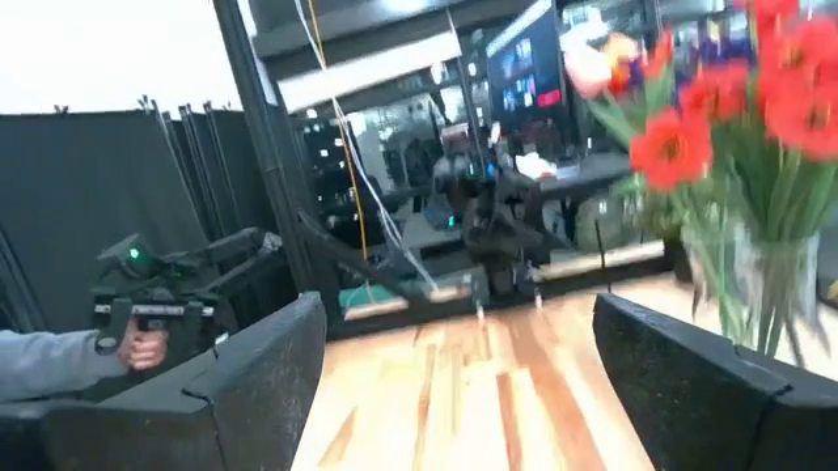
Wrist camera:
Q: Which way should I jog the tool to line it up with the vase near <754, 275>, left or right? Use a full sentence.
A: To center on the vase near <754, 275>, the arm must translate right.
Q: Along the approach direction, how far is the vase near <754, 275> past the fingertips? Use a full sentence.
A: Projected onto the approach axis, the distance from the fingertips to the vase near <754, 275> comes to 179 mm.
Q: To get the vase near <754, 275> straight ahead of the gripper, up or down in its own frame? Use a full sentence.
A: In the tool frame, pointing straight at the vase near <754, 275> requires the gripper to move down.
